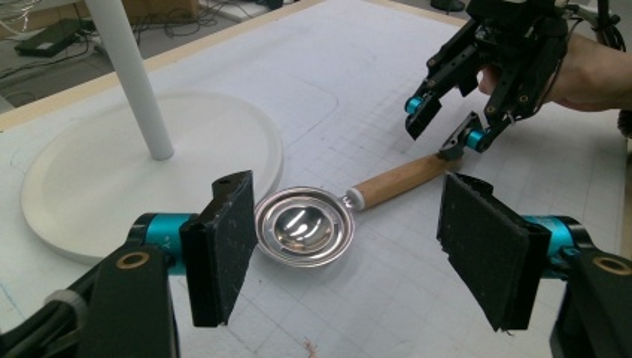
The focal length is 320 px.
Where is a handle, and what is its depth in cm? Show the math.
Location: (412, 175)
Opposite edges: (398, 167), (408, 189)
Apparent size = sqrt((408 - 398)**2 + (189 - 167)**2) = 24 px
Real size ~ 2.0 cm
Depth = focal length * real size / apparent size = 320 * 2.0 / 24 = 26.7 cm
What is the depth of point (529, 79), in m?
0.248
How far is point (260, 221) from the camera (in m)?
0.234
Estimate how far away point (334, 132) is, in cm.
33.4
